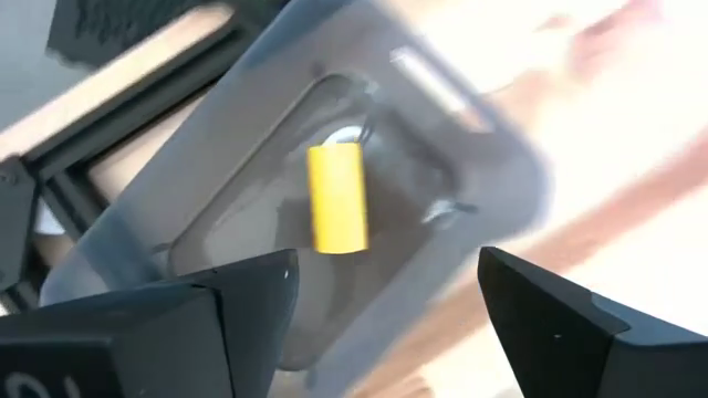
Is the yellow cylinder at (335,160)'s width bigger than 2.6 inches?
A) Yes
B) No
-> B
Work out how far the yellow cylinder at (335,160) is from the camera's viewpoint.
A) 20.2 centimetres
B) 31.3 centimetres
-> A
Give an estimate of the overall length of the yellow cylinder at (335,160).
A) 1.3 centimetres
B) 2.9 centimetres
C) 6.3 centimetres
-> C
